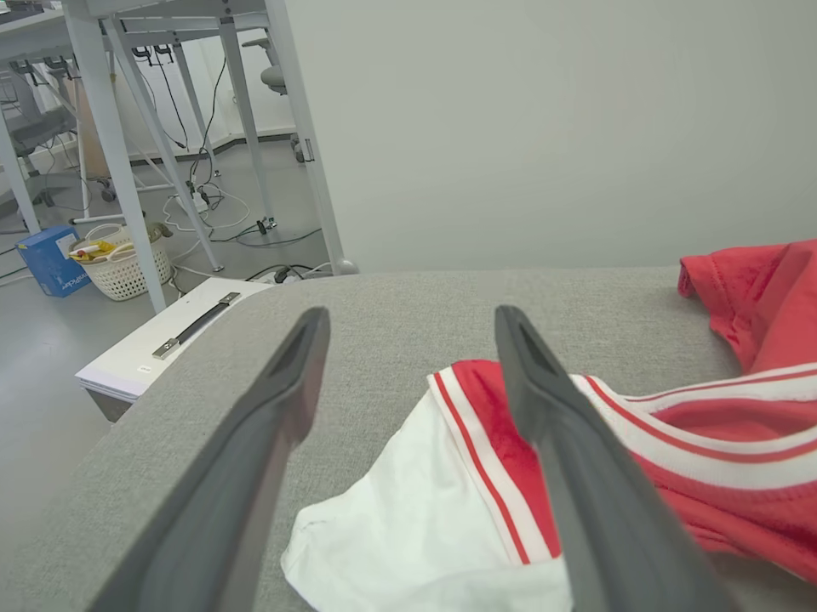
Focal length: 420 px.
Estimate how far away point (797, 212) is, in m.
0.517
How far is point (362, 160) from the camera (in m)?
0.628
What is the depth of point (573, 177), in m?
0.564
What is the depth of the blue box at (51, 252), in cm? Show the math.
Physical size ≈ 21.2 cm
Endpoints: (41, 231), (72, 292)
Apparent size = √((72 − 41)² + (292 − 231)²) = 68 px
Distance = focal length × physical size / apparent size = 420 × 21.2 / 68 = 130.9 cm
